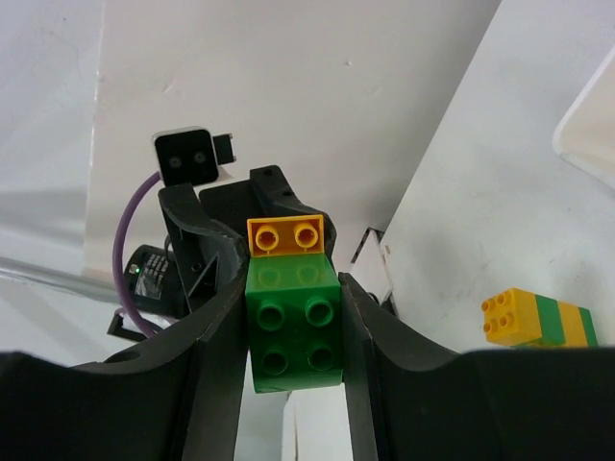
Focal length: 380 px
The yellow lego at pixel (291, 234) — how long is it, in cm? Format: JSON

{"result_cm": 3.0}

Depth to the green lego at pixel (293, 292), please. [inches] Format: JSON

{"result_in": 4.9}

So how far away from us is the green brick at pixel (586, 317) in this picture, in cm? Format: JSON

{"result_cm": 26.7}

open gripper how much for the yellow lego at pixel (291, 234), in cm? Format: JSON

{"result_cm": 1.5}

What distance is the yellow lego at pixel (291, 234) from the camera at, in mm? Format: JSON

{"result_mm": 153}

